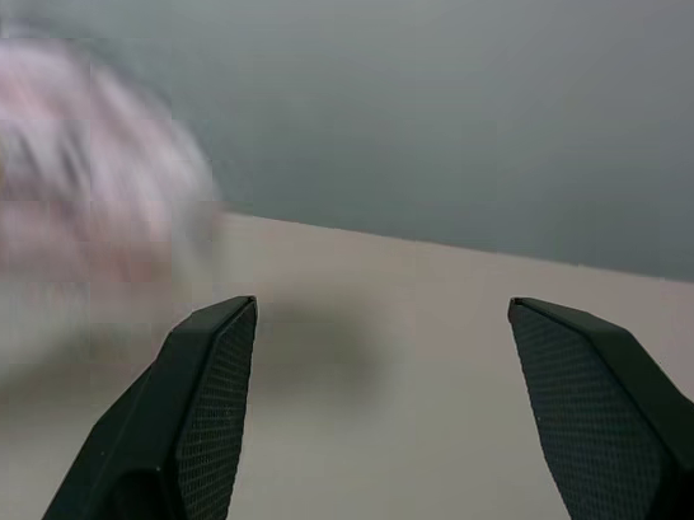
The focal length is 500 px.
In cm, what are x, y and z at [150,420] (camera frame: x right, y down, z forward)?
(-2.5, 2.0, 6.2)

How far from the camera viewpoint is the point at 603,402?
71 millimetres

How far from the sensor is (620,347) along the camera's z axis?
7.5cm

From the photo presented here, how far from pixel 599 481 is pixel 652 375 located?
0.017 m

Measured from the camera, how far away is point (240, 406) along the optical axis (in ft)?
0.284

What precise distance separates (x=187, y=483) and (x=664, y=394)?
0.206 ft

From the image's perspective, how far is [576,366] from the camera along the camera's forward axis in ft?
0.254

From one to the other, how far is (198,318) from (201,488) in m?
0.028

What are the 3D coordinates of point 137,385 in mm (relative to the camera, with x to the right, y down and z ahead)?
(-29, 17, 67)

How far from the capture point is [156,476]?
0.185 feet

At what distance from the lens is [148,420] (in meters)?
0.062

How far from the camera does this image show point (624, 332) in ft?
0.257

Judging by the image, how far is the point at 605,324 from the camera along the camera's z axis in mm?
81

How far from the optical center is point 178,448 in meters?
0.059

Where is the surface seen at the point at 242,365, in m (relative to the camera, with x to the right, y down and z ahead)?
(-0.019, 0.019, 0.090)

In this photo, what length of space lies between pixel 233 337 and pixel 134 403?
0.021 meters
